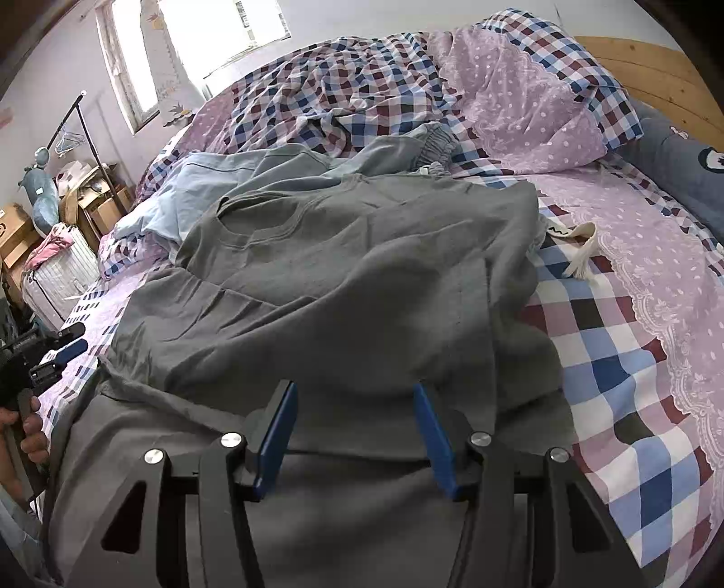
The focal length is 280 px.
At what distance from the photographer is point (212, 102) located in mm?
552

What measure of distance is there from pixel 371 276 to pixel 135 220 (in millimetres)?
705

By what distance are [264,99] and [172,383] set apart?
67.7 cm

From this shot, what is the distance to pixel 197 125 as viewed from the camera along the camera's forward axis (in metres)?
0.573

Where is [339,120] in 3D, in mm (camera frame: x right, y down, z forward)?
(-33, -361, 430)

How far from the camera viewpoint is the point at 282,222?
258 mm

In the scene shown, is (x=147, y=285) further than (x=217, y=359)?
Yes

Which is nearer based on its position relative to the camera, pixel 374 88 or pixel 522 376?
pixel 522 376

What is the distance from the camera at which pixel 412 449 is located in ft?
0.362

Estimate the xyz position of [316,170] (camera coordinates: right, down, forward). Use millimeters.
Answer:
(-67, -234, 411)

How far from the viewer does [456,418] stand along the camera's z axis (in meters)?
0.084

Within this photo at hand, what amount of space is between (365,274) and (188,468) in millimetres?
115

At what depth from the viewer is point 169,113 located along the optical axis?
2.312 ft

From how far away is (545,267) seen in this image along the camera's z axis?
0.606 feet

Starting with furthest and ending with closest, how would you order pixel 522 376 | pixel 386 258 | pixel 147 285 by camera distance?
1. pixel 147 285
2. pixel 386 258
3. pixel 522 376

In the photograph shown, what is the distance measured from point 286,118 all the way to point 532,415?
663 millimetres

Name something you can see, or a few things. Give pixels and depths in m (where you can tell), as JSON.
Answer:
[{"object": "small white cloth", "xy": [590, 243], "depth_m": 0.166}, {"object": "light blue garment", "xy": [217, 177], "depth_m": 0.475}, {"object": "suitcase", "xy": [59, 271]}, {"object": "dark grey T-shirt", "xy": [362, 271], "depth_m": 0.141}]

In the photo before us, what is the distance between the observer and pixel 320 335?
0.436ft
